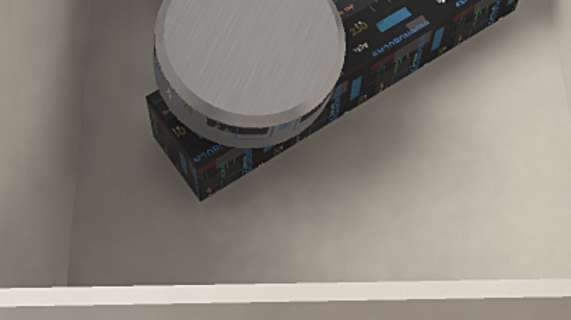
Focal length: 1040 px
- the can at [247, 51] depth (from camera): 18 in
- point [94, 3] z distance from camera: 22 in
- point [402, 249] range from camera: 20 in
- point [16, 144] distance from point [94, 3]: 7 in
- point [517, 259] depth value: 20 in
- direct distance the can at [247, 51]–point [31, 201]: 4 in
